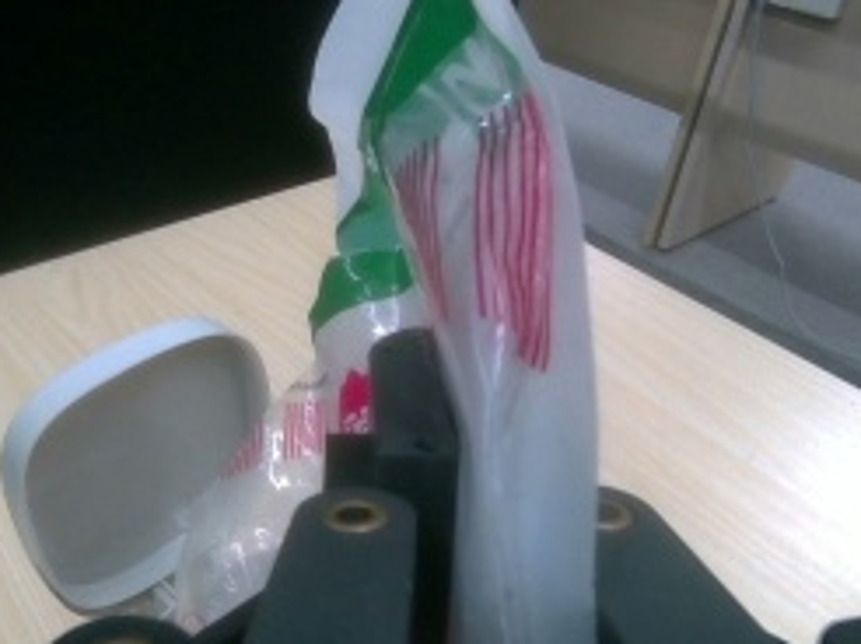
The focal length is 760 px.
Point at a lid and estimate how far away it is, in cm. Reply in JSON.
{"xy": [127, 435], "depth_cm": 19.3}
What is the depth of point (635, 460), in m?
0.42
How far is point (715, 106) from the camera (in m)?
1.68
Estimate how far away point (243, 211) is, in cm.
60.9
